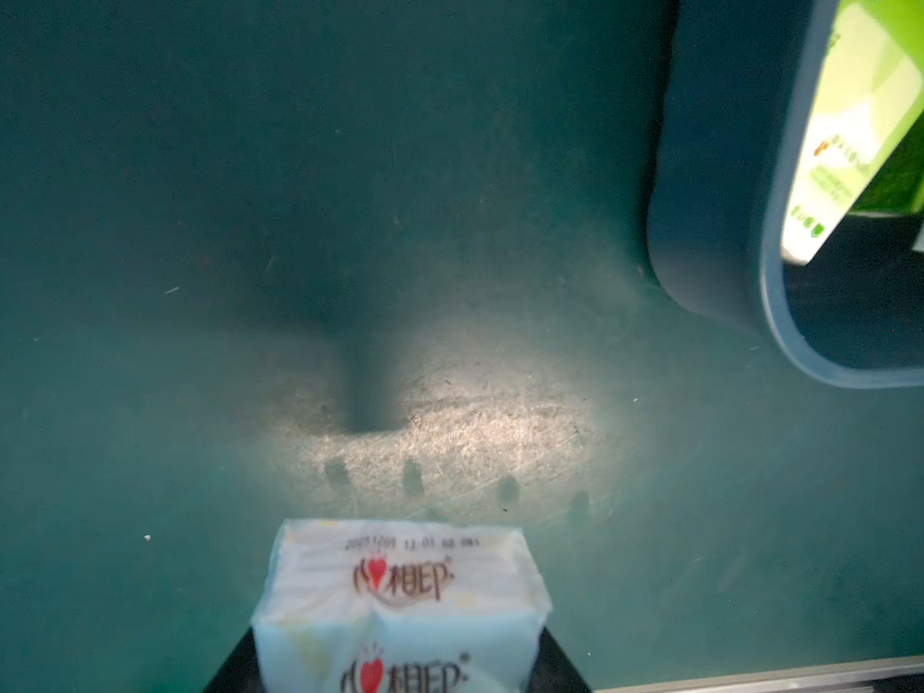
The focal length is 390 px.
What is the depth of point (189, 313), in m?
0.153
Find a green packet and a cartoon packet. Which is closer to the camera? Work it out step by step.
Green packet: at (852, 138), depth ≈ 12.3 cm
Cartoon packet: at (409, 607), depth ≈ 6.6 cm
Depths: 6.6 < 12.3
Answer: cartoon packet
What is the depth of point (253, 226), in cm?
14.4
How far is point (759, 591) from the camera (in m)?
0.237
